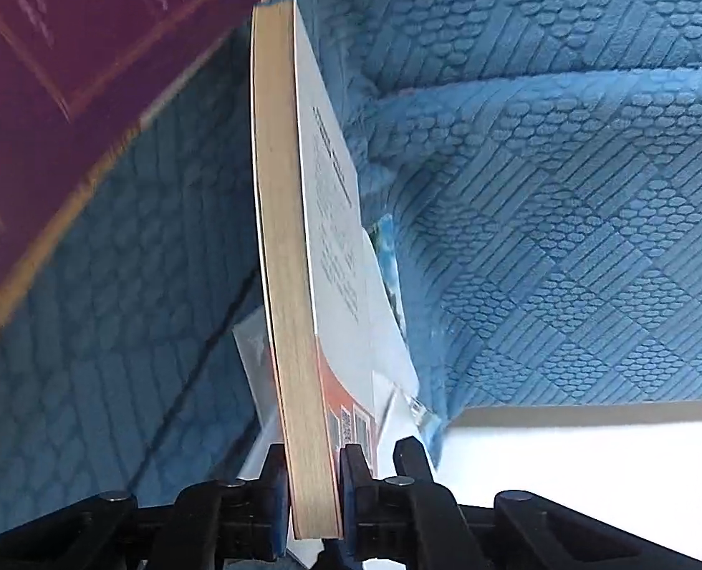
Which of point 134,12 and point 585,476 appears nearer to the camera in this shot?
point 134,12

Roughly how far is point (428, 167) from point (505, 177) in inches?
2.21

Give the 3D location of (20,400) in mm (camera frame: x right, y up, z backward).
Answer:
(-97, -32, -134)

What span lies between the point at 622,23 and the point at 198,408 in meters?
0.338

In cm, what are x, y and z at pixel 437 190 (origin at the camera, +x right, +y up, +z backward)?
(6.4, 7.0, -39.1)

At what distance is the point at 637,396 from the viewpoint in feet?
1.631

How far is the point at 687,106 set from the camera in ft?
0.949

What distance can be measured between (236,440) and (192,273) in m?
0.077

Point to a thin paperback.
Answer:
[297,279]

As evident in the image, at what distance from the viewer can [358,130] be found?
0.346 meters

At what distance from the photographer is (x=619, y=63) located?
307 mm

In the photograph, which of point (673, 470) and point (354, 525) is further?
point (673, 470)

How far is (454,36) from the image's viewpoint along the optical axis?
12.95 inches

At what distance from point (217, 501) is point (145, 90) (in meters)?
0.133

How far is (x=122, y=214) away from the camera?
0.172 m

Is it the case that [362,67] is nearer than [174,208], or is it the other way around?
[174,208]

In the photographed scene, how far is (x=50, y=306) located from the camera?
14.4 centimetres

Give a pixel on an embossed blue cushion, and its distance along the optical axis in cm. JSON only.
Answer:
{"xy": [645, 179], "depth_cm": 34.1}

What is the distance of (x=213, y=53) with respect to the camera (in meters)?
0.213
